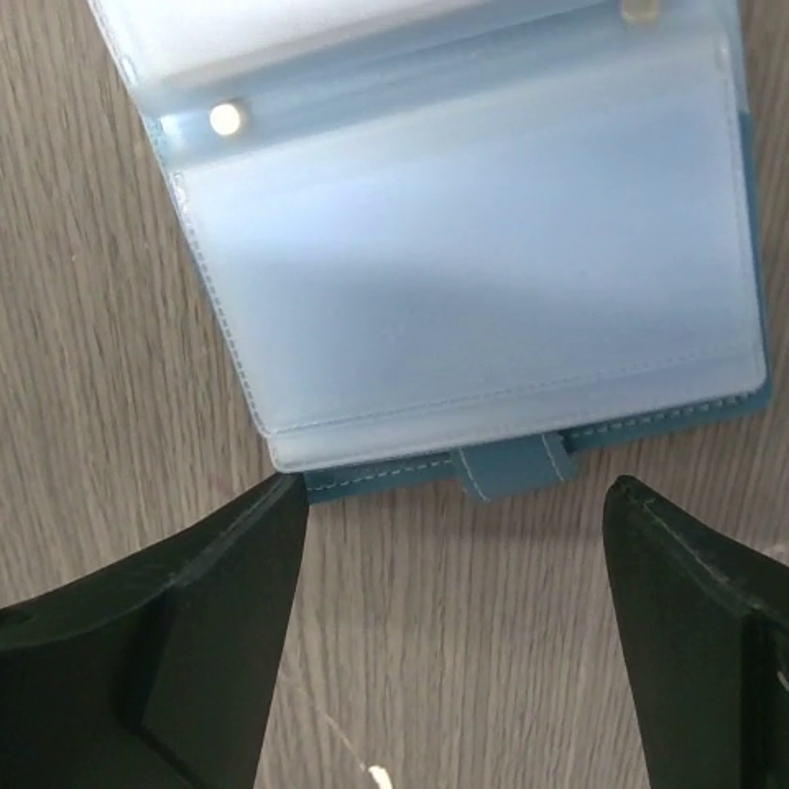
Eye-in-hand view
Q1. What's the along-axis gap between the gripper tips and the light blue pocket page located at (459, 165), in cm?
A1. Roughly 2.2 cm.

